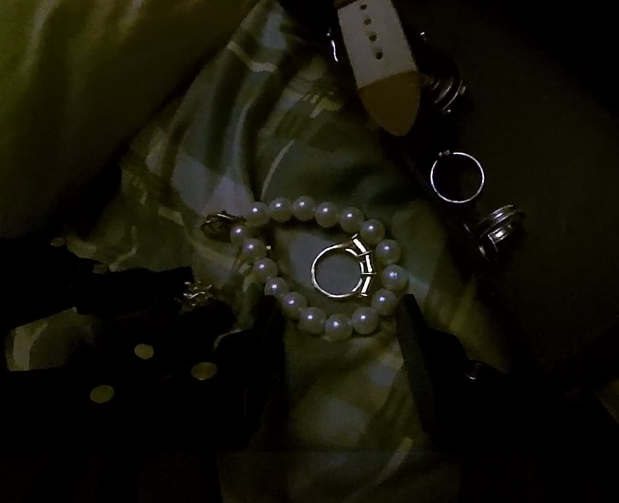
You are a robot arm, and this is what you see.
1. What's the camera depth reading for the black tray @ column 595, row 163? Answer in a sentence.
The black tray @ column 595, row 163 sits about 8.7 centimetres away.
2. What's the camera depth reading for the white watch strap @ column 378, row 54? Answer in a sentence.
The white watch strap @ column 378, row 54 sits about 8.1 centimetres away.
3. What's the camera depth reading for the plaid bedspread @ column 314, row 415? Answer in a sentence.
The plaid bedspread @ column 314, row 415 sits about 11.0 centimetres away.
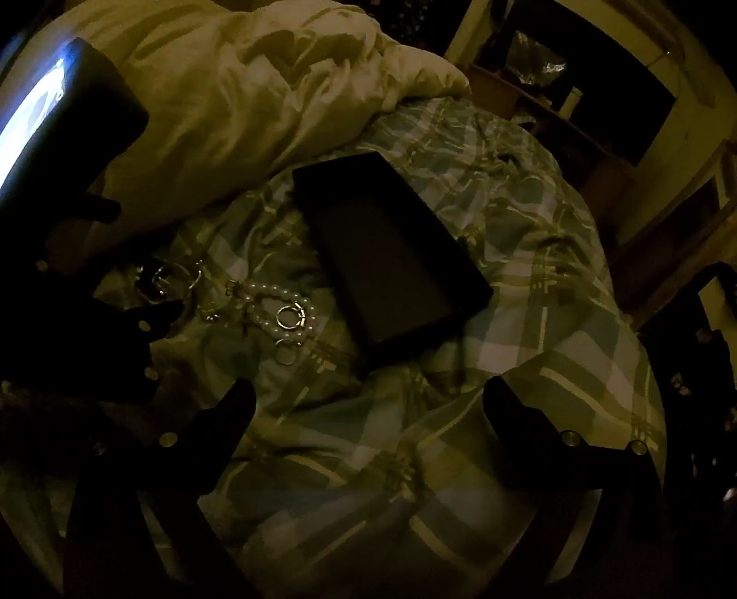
4. What's the camera depth reading for the spot at column 401, row 312? Answer in a sentence.
The spot at column 401, row 312 sits about 23.4 centimetres away.
5. What's the camera depth reading for the pearls @ column 280, row 306? Answer in a sentence.
The pearls @ column 280, row 306 sits about 23.0 centimetres away.
6. What's the camera depth reading for the spot at column 422, row 438? Answer in a sentence.
The spot at column 422, row 438 sits about 12.2 centimetres away.
